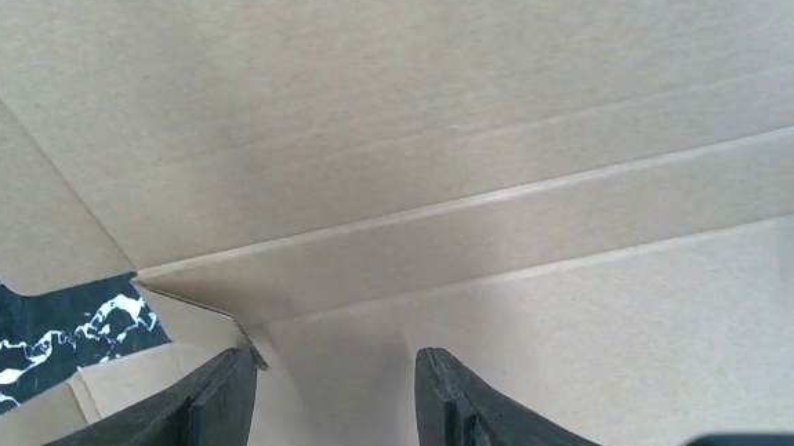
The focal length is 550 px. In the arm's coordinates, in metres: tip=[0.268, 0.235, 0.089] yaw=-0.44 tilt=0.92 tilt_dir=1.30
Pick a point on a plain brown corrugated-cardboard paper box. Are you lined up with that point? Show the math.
Plain brown corrugated-cardboard paper box: pixel (98, 97)
Going straight down, the gripper lands at: (352, 348)
Error right in the picture ≈ -0.042 m
Error up in the picture ≈ 0.059 m
Picture right, in the arm's axes = (cos(yaw), sin(yaw)) = (cos(-0.44), sin(-0.44)) = (0.905, -0.426)
Picture up, in the arm's axes = (-sin(yaw), cos(yaw)) = (0.426, 0.905)
Move = error right · picture right + error up · picture up = -0.042 · (0.905, -0.426) + 0.059 · (0.426, 0.905) = (-0.013, 0.071) m
Target = tip + move = (0.268, 0.235) + (-0.013, 0.071) = (0.255, 0.306) m
Length of the move = √((-0.013)² + 0.071²) = 0.072 m
Lined up (within 0.02 m)? 0.072 ≥ 0.02, so no
